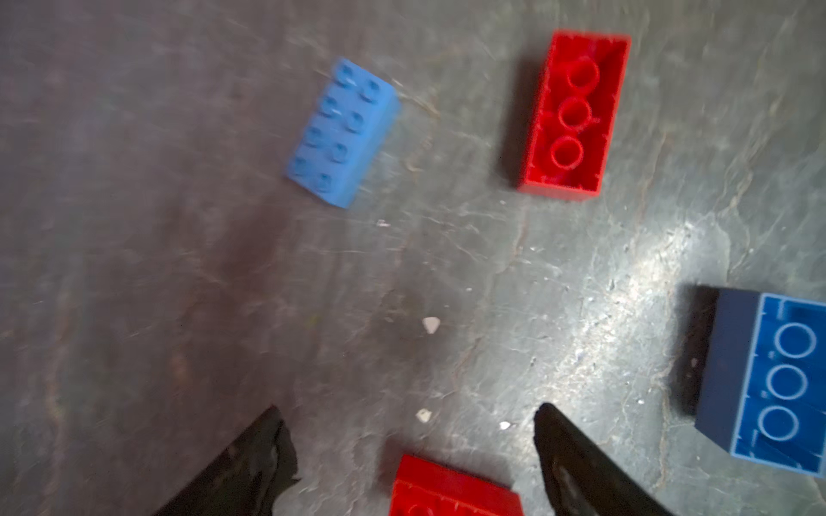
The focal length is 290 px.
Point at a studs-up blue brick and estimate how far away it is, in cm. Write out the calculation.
Pixel: (357, 110)
Endpoints: (313, 192), (373, 75)
Size in the image = sqrt((373 - 313)^2 + (192 - 75)^2) = 131 px
Real size: about 6.2 cm
Distance from the camera = focal length * real size / size in the image = 290 * 6.2 / 131 = 13.7 cm
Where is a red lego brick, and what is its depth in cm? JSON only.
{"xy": [583, 72], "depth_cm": 13.1}
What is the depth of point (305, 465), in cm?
17.6
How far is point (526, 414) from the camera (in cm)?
15.4
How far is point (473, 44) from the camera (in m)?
0.156
